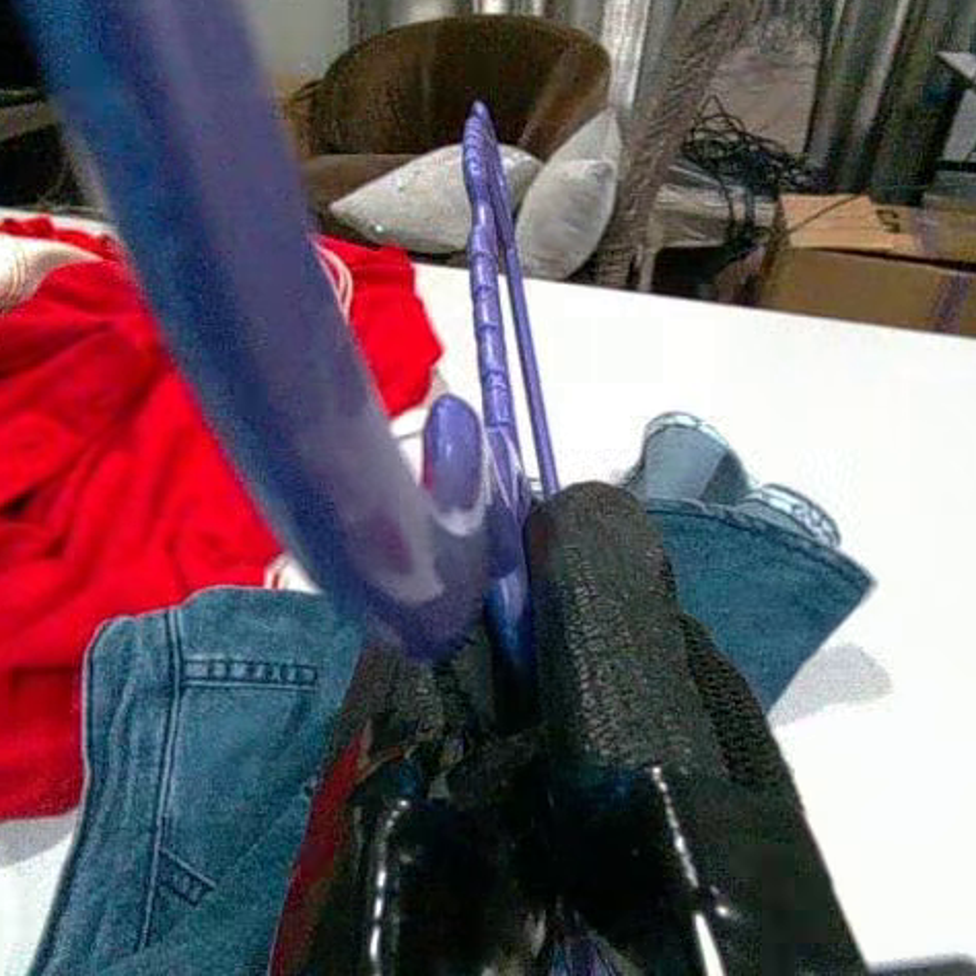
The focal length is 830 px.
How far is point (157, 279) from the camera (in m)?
0.045
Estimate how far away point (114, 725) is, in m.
0.284
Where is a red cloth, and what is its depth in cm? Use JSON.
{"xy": [91, 503], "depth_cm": 37.8}
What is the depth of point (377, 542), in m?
0.060
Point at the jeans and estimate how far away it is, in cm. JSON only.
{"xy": [764, 579], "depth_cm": 34.2}
